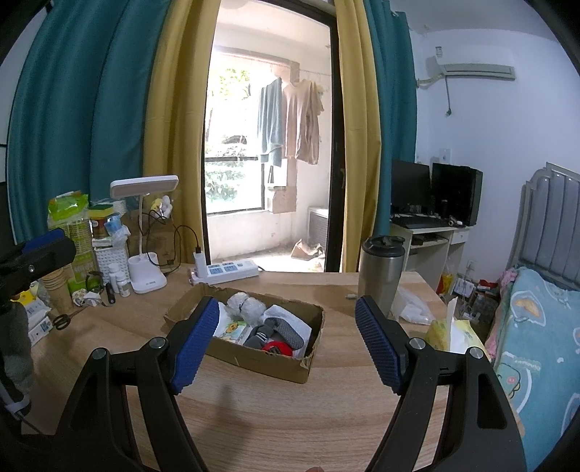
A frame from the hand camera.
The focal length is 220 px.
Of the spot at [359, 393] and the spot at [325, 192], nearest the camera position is the spot at [359, 393].
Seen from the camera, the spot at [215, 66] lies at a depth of 1.56 m.
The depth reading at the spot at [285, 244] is 2.91 m.
